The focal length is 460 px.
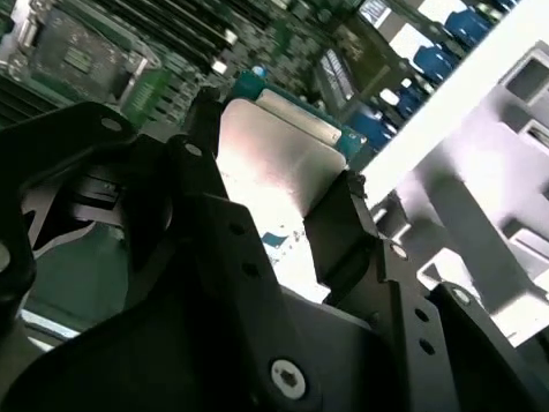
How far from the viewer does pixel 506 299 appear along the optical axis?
0.294m

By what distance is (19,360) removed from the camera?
0.199 ft

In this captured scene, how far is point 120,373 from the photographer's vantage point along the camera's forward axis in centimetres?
6.1

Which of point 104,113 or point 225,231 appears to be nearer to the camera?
point 225,231

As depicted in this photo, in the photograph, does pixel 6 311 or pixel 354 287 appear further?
pixel 354 287

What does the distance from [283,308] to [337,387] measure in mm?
15

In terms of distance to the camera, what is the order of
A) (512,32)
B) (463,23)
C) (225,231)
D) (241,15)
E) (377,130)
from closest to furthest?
(225,231)
(512,32)
(463,23)
(377,130)
(241,15)

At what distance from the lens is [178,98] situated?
33.6cm

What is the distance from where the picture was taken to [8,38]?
29.4 cm

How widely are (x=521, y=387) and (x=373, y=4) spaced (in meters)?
0.274

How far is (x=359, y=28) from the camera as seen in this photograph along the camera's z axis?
0.275 meters

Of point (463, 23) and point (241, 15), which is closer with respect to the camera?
point (463, 23)

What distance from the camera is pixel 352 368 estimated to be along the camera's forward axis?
0.080m

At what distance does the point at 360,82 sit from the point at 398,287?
0.522ft

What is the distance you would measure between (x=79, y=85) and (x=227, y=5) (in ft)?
0.410

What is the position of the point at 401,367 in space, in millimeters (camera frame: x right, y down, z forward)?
(21, 27, 78)

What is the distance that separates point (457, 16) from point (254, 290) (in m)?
0.179

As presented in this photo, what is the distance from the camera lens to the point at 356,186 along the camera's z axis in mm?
146

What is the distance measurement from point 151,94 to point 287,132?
0.738ft

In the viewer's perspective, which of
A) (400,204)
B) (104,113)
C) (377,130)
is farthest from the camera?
(400,204)

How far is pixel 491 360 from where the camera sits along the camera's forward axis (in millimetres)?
98

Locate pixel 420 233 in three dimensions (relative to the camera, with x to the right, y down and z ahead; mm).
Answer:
(132, 25, 428)

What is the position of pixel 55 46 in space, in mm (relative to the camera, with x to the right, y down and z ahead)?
(-155, -113, 308)
